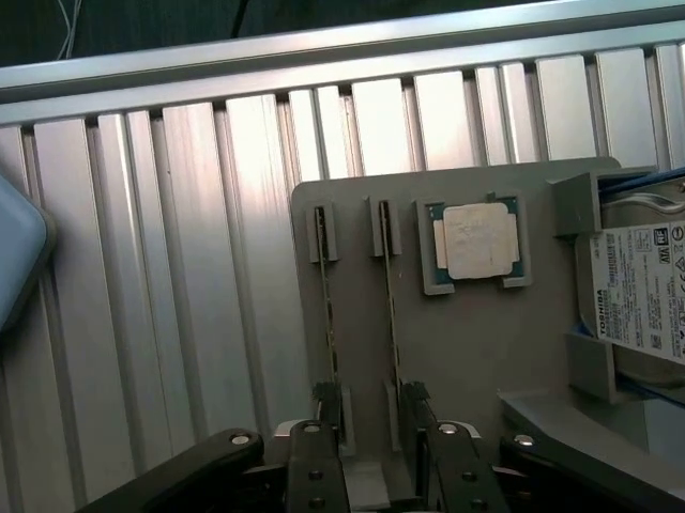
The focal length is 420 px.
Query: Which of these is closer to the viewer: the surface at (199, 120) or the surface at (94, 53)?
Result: the surface at (199, 120)
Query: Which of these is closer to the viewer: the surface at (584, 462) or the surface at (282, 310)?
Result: the surface at (584, 462)
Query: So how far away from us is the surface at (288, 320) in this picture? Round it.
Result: 0.26 m
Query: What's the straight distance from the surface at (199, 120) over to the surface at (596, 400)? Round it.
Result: 0.30 m
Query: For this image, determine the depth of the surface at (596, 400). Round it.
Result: 0.26 m
